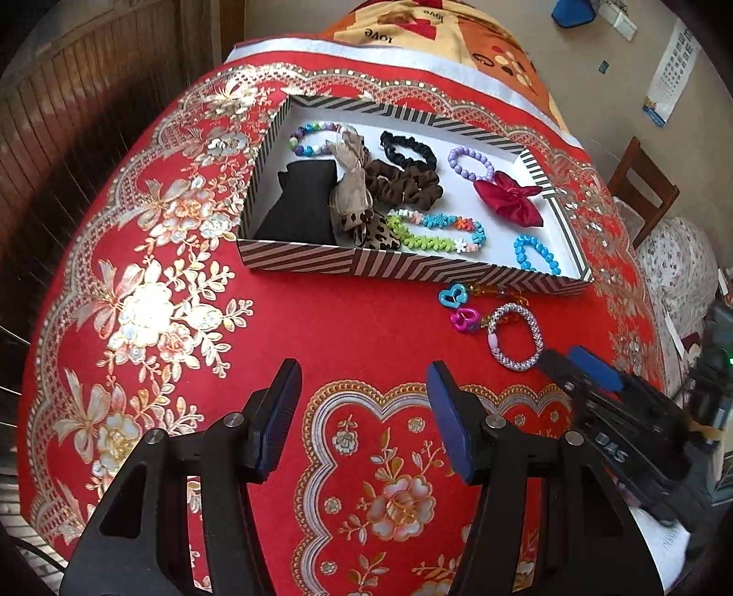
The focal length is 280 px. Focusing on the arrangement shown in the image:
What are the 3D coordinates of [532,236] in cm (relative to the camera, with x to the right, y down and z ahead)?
(19.3, -7.3, 27.6)

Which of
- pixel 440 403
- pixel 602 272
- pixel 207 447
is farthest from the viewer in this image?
pixel 602 272

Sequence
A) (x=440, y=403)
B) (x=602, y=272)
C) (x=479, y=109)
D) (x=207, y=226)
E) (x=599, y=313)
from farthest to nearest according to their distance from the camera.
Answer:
1. (x=479, y=109)
2. (x=602, y=272)
3. (x=599, y=313)
4. (x=207, y=226)
5. (x=440, y=403)

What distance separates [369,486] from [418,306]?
133 millimetres

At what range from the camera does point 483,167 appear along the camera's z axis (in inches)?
12.40

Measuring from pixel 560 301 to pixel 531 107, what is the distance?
39.6 cm

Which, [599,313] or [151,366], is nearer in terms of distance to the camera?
[151,366]

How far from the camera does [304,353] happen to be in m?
0.18

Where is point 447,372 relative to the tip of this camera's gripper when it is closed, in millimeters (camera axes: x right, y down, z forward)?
(34, -6, -24)

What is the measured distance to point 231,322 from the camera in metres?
0.18

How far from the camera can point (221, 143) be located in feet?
0.84

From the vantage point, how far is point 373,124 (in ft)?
0.99

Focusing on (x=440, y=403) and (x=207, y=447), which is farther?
(x=440, y=403)

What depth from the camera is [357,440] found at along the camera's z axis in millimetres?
164

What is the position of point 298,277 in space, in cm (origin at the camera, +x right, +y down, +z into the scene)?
(-4.7, -1.7, 20.3)

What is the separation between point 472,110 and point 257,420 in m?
0.47

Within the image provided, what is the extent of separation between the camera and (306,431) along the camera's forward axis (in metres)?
0.16

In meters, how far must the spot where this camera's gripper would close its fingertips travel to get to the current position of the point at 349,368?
0.05

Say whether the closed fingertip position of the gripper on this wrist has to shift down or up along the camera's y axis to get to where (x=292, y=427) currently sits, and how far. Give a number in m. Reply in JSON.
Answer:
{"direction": "down", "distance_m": 0.044}

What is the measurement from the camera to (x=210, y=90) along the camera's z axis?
0.29 meters

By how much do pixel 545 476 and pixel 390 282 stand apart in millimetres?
171

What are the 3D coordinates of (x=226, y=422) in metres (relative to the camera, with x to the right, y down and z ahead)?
(-0.042, 0.038, 0.074)

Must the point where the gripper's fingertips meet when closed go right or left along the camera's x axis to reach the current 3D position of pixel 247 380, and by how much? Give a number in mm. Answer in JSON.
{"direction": "left", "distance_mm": 74}

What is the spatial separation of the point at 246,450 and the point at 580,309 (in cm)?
33.3

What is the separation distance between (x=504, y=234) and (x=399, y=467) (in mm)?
240

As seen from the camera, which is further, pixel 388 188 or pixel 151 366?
pixel 388 188

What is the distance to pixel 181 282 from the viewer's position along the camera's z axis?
18.4 centimetres
